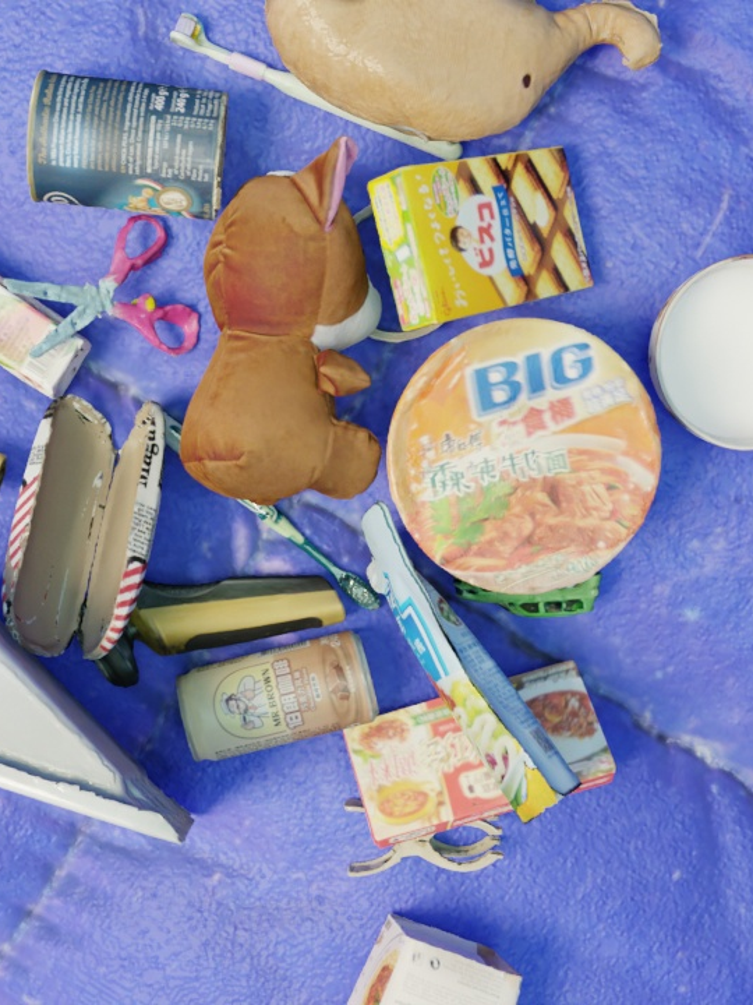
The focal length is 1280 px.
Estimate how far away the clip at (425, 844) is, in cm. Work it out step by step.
Edge pixels: (350, 864), (503, 856)
Actual span ≈ 9.6 cm
Span in pixels = √((503 − 350)² + (864 − 856)²) = 153 px
Distance = focal length × actual span ÷ span in pixels = 1280 × 9.6 ÷ 153 = 80.3 cm
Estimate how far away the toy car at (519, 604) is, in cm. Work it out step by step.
Edge pixels: (456, 594), (598, 589)
Actual span ≈ 8.8 cm
Span in pixels = √((598 − 456)² + (594 − 589)²) = 142 px
Distance = focal length × actual span ÷ span in pixels = 1280 × 8.8 ÷ 142 = 79.3 cm
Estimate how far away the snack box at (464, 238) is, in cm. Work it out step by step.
Edge pixels: (382, 255), (576, 207)
Actual span ≈ 11.6 cm
Span in pixels = √((576 − 382)² + (255 − 207)²) = 200 px
Distance = focal length × actual span ÷ span in pixels = 1280 × 11.6 ÷ 200 = 74.2 cm
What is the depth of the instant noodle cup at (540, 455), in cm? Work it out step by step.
Edge pixels: (385, 455), (662, 455)
Actual span ≈ 16.1 cm
Span in pixels = 662 − 385 = 277 px
Distance = focal length × actual span ÷ span in pixels = 1280 × 16.1 ÷ 277 = 74.4 cm
